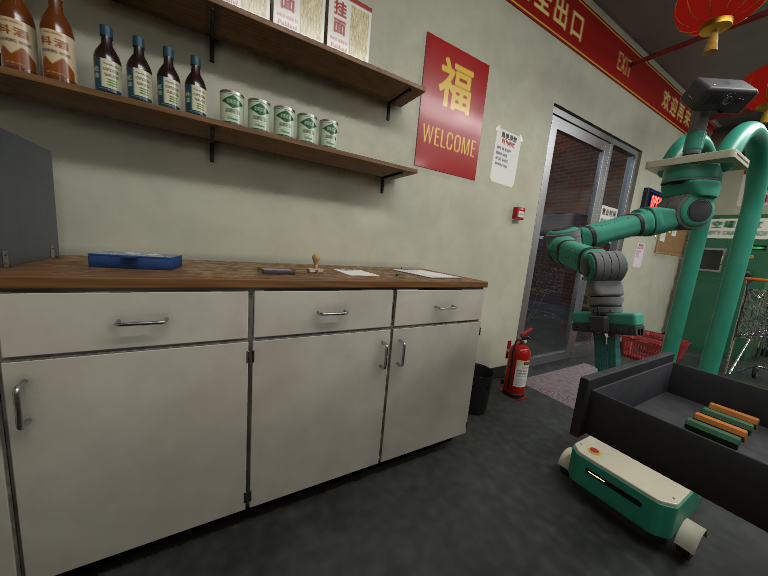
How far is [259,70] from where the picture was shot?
4.173ft

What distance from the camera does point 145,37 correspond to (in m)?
1.079

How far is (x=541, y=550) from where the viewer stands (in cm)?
106.8

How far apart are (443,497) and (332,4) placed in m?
2.113

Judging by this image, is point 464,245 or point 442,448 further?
point 464,245

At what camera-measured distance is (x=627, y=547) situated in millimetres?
1108

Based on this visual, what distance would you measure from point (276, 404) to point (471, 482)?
0.970 m

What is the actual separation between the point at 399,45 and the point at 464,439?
2.156 meters

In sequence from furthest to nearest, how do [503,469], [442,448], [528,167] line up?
[528,167]
[442,448]
[503,469]

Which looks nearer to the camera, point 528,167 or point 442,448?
point 442,448

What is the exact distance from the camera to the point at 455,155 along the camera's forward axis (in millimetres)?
1864

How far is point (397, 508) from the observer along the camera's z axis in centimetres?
118.6

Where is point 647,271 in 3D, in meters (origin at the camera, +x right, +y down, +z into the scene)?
(3.249, -0.203, 3.656)

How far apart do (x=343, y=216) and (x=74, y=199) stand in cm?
103.2

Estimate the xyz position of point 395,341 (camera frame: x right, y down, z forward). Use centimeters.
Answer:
(4.7, 22.0, 121.7)

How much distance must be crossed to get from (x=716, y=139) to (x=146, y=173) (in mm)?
6094

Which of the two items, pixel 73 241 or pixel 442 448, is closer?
pixel 73 241

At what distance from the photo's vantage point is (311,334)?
1.050 m

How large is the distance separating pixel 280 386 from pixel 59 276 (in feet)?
2.058

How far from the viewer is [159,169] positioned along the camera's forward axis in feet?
3.819

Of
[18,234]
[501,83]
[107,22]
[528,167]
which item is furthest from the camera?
[528,167]

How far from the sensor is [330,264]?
62.44 inches

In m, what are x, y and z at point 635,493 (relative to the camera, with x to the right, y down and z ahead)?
(0.948, 0.774, 1.117)
